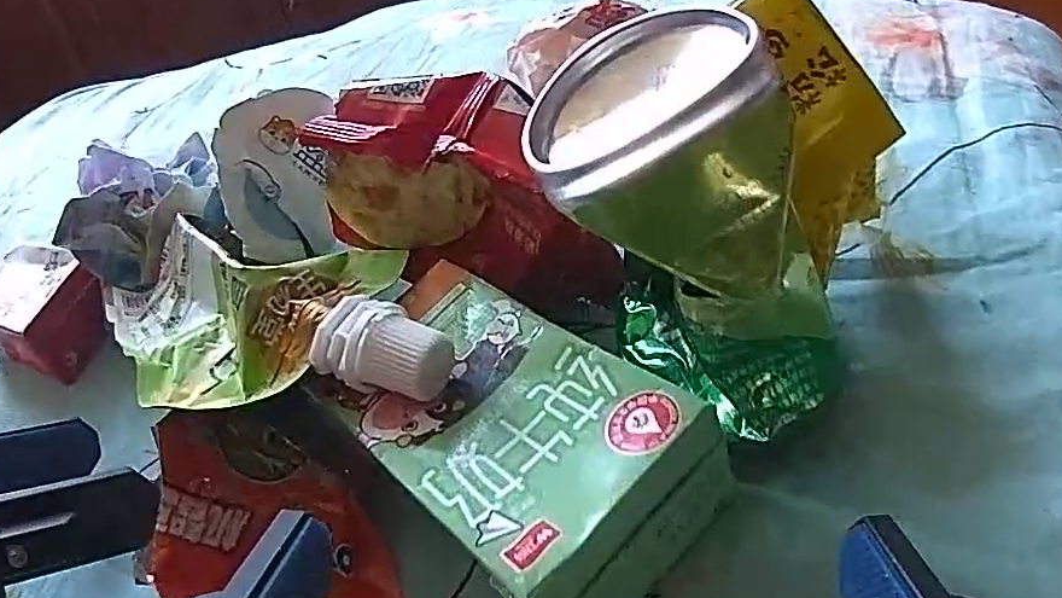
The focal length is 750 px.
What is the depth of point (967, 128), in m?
0.217
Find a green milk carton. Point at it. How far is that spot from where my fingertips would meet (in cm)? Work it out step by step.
Where the fingertips would meet: pixel (584, 524), depth ≈ 12.9 cm
Green milk carton: pixel (575, 472), depth ≈ 12.8 cm
Ahead = object depth − fingertip depth = 12.8 − 12.9 = -0.1 cm
Right of the fingertips ≈ -0.2 cm
Down from the fingertips ≈ -1.0 cm
Distance = √(ahead² + right² + down²) = √((-0.1)² + (-0.2)² + (-1.0)²) = 1.0 cm
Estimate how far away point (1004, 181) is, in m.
0.194
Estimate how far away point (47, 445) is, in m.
0.183
